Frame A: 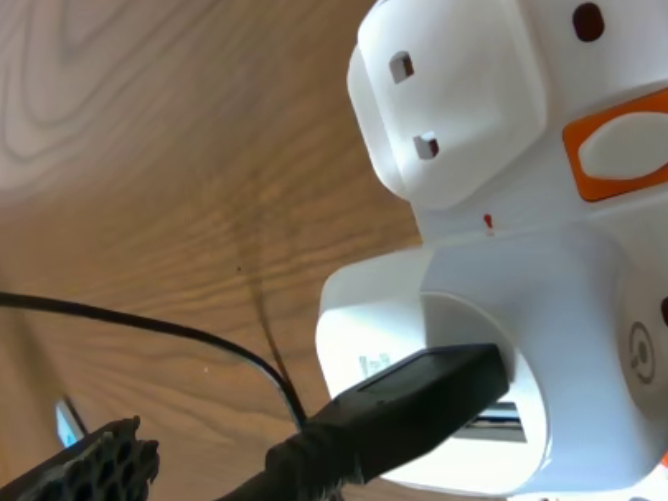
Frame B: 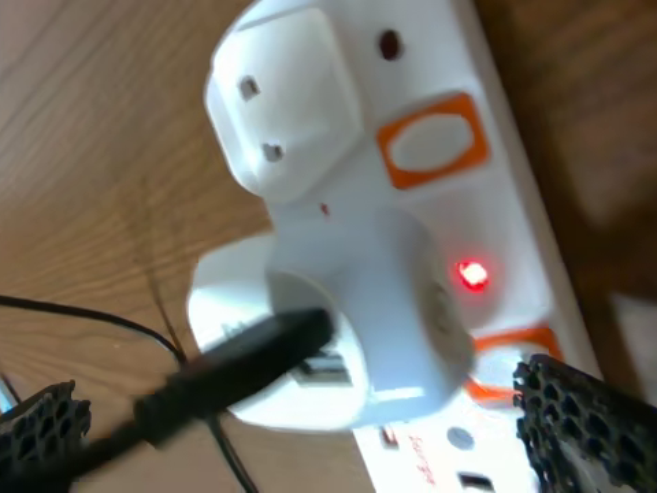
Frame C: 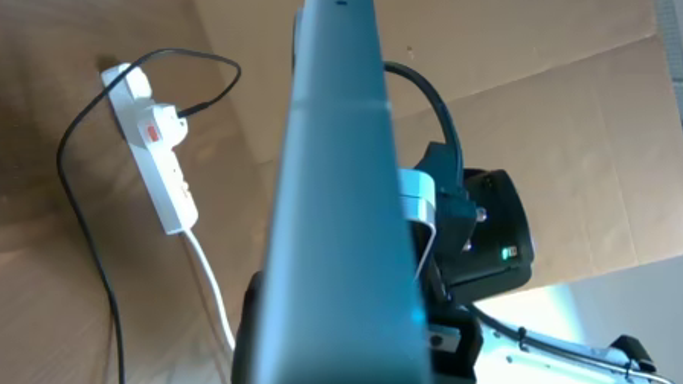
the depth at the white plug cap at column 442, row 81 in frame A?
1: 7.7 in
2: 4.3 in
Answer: 2: 4.3 in
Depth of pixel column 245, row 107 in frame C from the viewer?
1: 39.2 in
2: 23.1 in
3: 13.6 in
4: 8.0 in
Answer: 1: 39.2 in
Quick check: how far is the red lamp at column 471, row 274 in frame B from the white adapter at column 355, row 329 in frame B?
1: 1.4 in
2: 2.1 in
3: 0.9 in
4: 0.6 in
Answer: 1: 1.4 in
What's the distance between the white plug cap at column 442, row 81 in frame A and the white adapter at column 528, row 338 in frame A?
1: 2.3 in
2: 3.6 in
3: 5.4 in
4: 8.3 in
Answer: 1: 2.3 in
